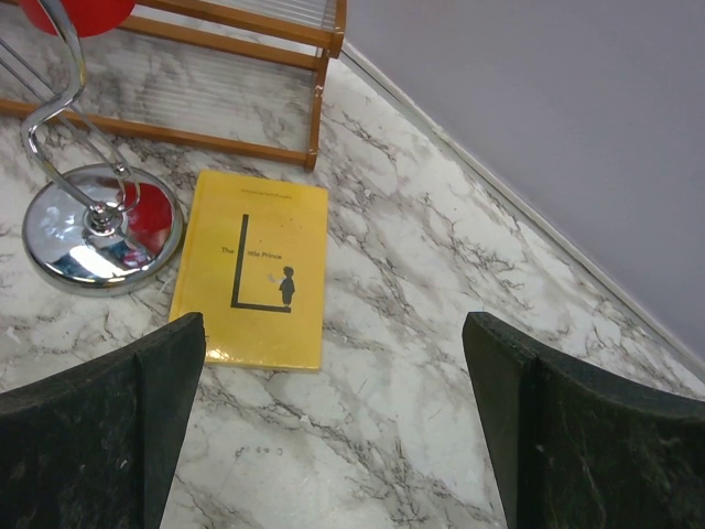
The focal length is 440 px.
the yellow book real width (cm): 14.7
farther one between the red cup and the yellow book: yellow book
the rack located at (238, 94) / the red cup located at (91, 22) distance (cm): 24.9
